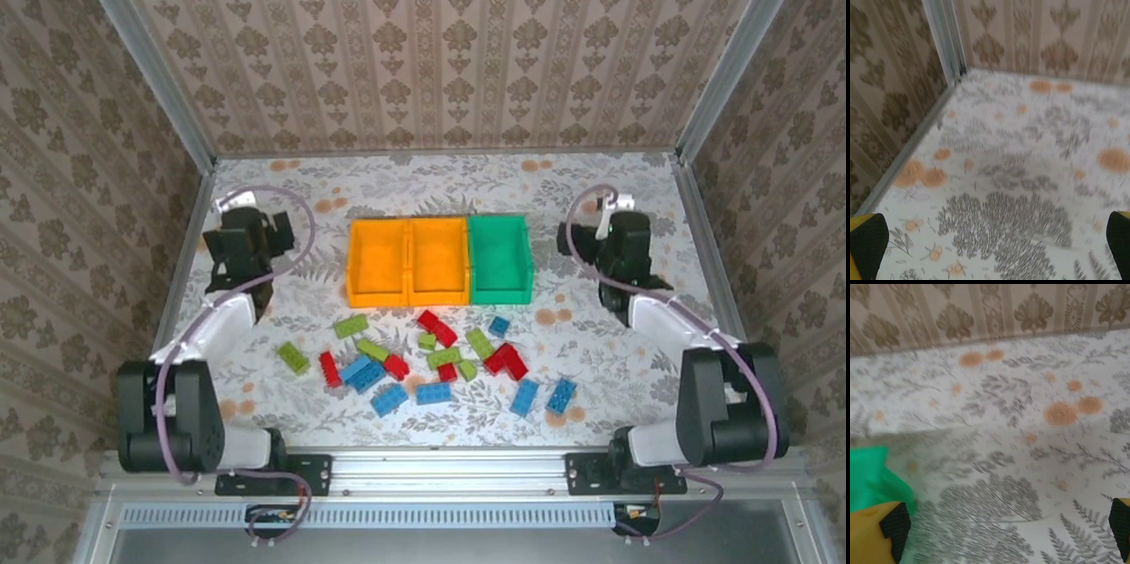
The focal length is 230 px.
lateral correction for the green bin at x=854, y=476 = Left.
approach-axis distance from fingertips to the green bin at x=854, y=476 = 11.2 cm.
